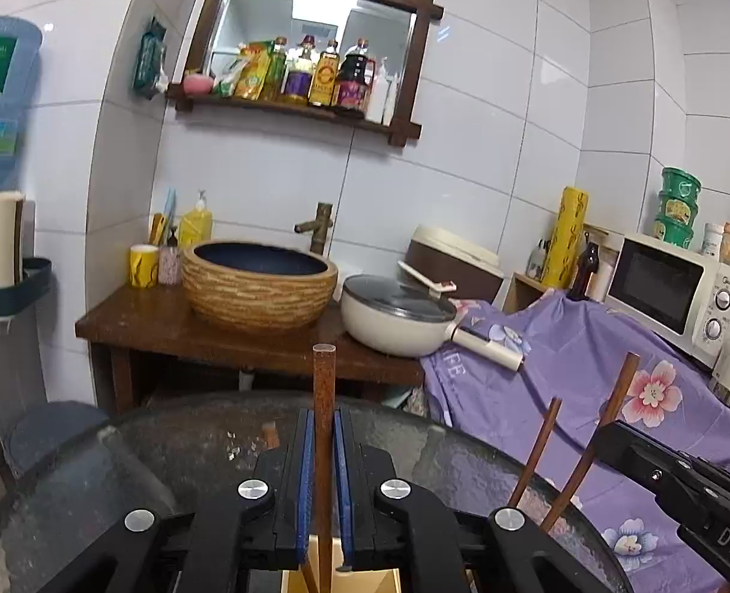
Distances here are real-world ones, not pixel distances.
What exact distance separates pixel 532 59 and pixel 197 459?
5.076ft

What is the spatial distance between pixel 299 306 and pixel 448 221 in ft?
2.174

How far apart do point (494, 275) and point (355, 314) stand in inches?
18.78

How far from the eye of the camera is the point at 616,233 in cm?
101.9

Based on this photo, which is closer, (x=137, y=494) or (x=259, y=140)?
(x=137, y=494)

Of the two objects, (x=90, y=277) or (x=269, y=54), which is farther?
(x=269, y=54)

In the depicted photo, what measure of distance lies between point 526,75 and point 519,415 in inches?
45.56

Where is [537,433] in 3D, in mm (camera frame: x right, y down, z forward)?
(394, 296, 720)

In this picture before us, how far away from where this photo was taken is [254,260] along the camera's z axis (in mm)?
990

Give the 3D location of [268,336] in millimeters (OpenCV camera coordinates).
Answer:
(-212, 87, 785)

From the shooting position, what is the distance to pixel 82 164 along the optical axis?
575 millimetres

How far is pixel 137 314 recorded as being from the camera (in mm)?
727

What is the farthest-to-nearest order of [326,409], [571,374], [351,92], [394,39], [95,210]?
1. [394,39]
2. [351,92]
3. [571,374]
4. [95,210]
5. [326,409]

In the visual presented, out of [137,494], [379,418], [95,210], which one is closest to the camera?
[137,494]

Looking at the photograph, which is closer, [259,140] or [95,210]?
[95,210]

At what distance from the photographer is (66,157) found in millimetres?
558

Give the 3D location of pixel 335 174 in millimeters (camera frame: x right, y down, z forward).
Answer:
(-85, -376, 1088)

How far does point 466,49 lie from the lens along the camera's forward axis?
3.371ft

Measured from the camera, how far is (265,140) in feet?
3.324

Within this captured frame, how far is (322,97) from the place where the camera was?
0.931 metres

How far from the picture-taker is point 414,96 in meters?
1.029

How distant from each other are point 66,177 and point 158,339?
0.427 metres

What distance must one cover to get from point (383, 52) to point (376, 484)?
4.075 feet
